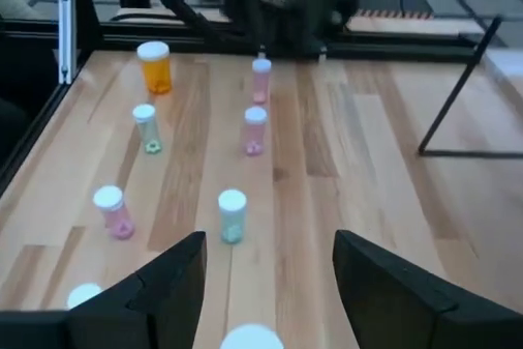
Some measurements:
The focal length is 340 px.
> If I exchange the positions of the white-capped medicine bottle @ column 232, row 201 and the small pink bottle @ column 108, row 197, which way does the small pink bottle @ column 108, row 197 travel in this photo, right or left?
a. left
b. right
b
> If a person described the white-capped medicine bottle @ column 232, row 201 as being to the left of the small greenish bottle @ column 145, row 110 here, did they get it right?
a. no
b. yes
a
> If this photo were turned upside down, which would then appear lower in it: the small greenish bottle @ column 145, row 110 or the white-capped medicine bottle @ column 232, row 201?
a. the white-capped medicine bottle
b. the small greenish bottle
b
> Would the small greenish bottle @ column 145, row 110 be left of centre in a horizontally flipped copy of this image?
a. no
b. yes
a
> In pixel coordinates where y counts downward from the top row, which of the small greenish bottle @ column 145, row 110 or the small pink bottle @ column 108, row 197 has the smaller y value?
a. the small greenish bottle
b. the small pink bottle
a
